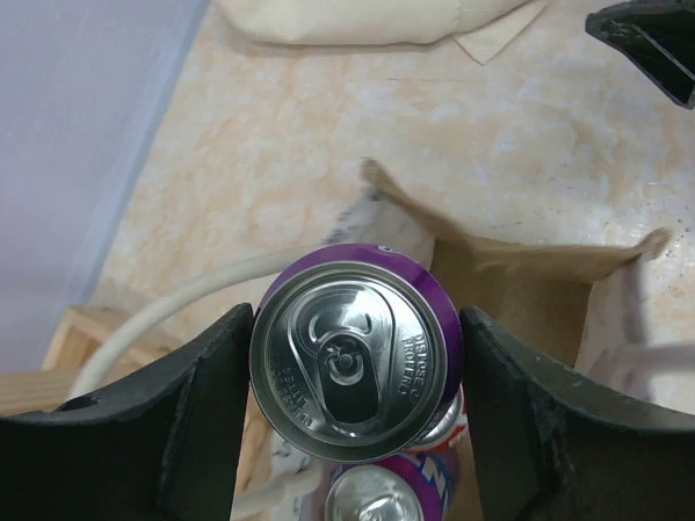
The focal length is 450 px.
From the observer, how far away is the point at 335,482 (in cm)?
24.3

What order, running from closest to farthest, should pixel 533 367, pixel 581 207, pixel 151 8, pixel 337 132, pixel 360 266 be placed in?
pixel 533 367 < pixel 360 266 < pixel 581 207 < pixel 337 132 < pixel 151 8

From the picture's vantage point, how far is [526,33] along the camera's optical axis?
36.1 cm

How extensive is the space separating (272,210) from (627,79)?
304 millimetres

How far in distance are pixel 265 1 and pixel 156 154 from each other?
0.626 feet

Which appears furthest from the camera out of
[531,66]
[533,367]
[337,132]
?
[337,132]

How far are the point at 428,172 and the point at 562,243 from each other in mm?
117

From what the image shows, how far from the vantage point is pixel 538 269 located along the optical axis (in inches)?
12.55

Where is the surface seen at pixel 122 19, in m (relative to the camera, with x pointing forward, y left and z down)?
(0.451, 0.224, -0.240)

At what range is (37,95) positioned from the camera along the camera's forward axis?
408 mm

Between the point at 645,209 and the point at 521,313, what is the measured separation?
0.113 meters

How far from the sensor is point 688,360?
0.290 metres

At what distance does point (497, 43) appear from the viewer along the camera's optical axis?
365 mm

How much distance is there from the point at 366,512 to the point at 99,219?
1.366 feet

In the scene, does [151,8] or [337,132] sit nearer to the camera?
[337,132]

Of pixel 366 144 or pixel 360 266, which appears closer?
pixel 360 266

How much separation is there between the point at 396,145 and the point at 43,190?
1.117 feet

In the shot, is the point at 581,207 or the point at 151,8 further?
the point at 151,8

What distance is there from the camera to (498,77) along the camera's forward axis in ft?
1.193

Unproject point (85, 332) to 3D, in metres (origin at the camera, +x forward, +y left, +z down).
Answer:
(0.406, 0.235, 0.064)

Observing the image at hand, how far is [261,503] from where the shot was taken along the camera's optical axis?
0.198 meters

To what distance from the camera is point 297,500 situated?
215mm

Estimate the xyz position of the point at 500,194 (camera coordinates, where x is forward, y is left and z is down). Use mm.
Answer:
(349, -119, -51)
